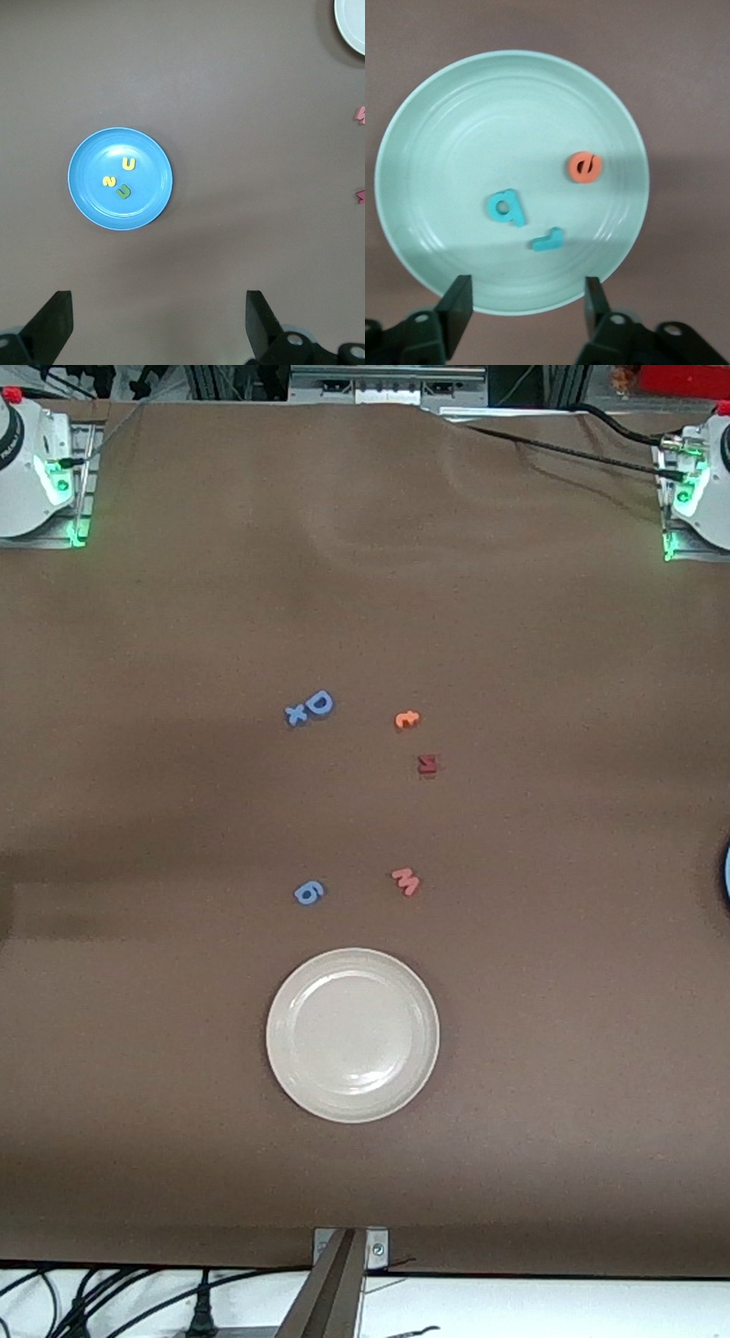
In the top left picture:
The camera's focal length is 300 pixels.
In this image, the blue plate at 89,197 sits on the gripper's left.
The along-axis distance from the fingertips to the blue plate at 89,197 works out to 0.413 m.
